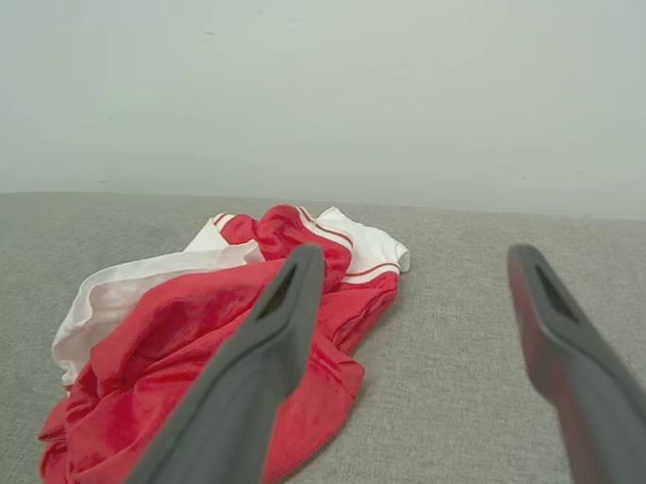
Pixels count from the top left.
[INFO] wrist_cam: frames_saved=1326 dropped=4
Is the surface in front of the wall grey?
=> Yes, it's grey.
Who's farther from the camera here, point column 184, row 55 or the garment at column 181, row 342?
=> point column 184, row 55
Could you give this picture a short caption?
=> Gripper poised over crumpled red and white clothing
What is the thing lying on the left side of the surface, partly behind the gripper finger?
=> A crumpled red and white garment
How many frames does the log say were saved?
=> The log says 1326 frames were saved.
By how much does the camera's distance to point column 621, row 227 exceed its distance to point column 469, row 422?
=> 15.3 cm
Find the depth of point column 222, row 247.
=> 33.7 cm
